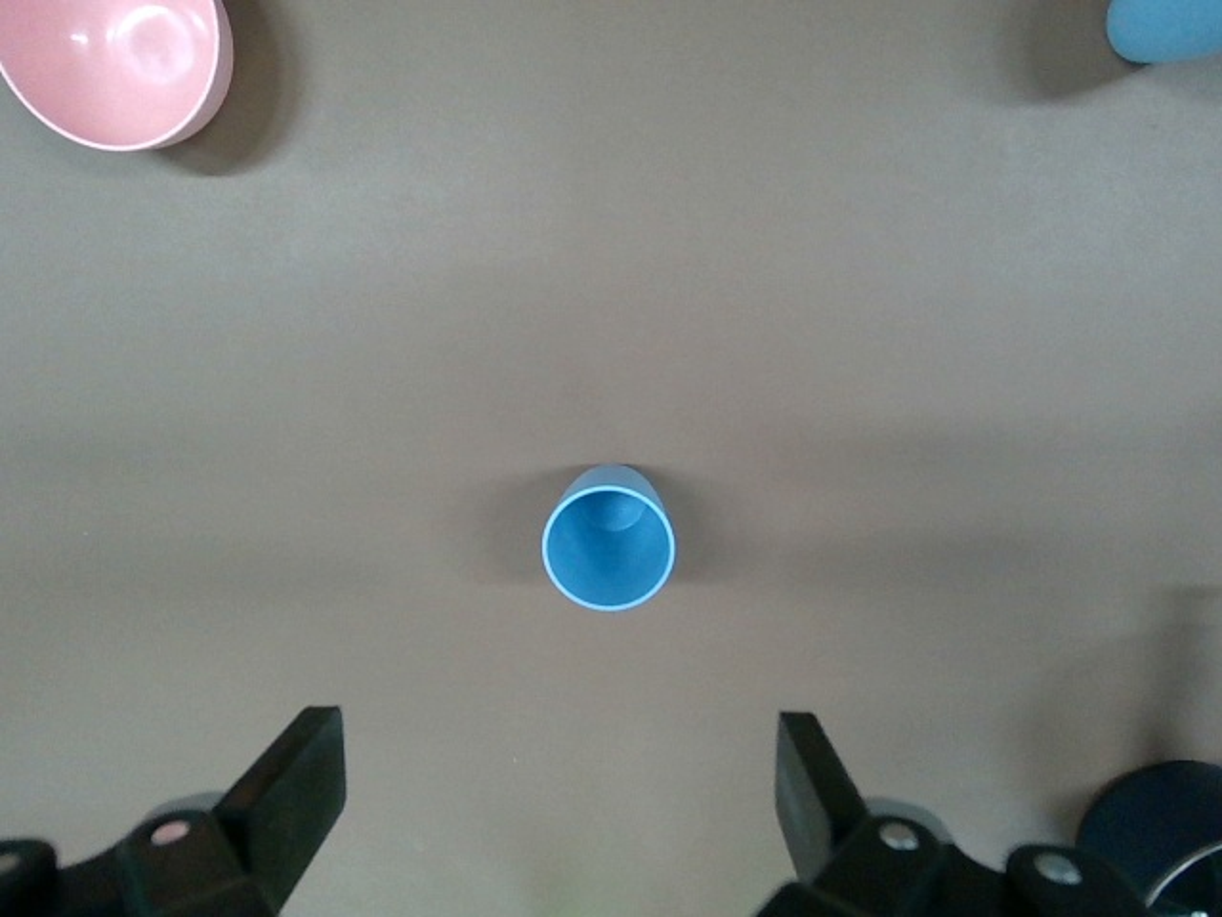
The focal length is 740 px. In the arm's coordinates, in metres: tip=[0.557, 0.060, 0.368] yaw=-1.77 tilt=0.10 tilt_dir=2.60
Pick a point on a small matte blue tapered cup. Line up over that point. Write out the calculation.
Small matte blue tapered cup: pixel (608, 535)
Spot straight below the gripper: (612, 436)
Offset right in the image ≈ -0.004 m
Offset up in the image ≈ -0.071 m
Image right, in the arm's axes = (cos(yaw), sin(yaw)) = (cos(-1.77), sin(-1.77)) = (-0.198, -0.980)
Image up, in the arm's axes = (-sin(yaw), cos(yaw)) = (0.980, -0.198)
Move = offset right * image right + offset up * image up = -0.004 * (-0.198, -0.980) + (-0.071) * (0.980, -0.198) = (-0.069, 0.018) m
Goal = tip + move = (0.557, 0.060) + (-0.069, 0.018) = (0.488, 0.078) m
Distance to move = sqrt((-0.069)^2 + 0.018^2) = 0.071 m
Already lined up (within 0.02 m)? 0.071 >= 0.02, so no
